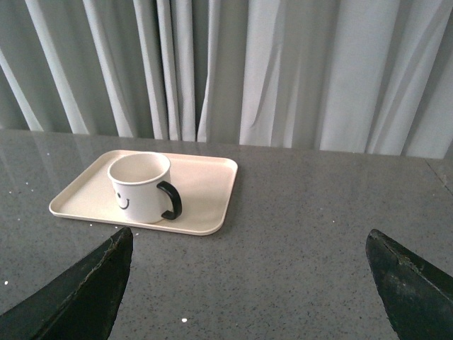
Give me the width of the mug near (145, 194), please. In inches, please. 3.3 in
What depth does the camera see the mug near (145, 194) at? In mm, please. 414 mm
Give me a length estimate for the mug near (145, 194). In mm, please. 119 mm
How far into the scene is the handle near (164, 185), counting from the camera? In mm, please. 417 mm
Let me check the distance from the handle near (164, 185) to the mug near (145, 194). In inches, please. 1.2 in
